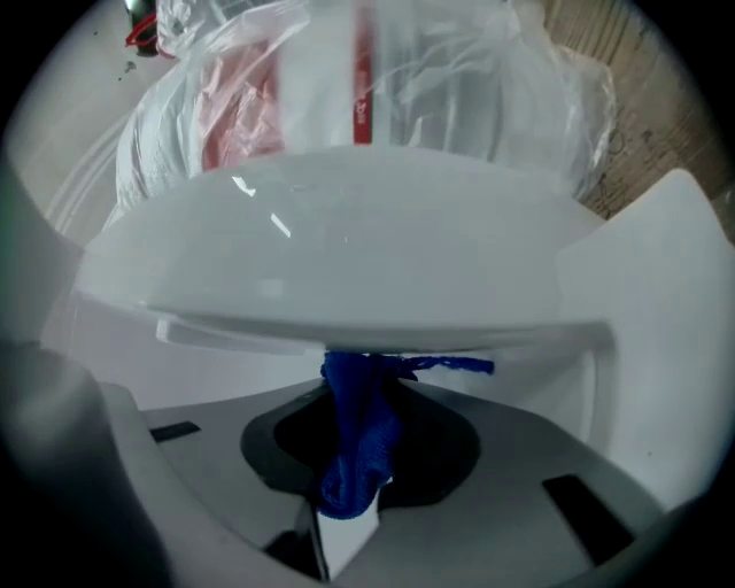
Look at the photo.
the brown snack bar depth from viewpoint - brown snack bar not found
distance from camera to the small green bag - not found
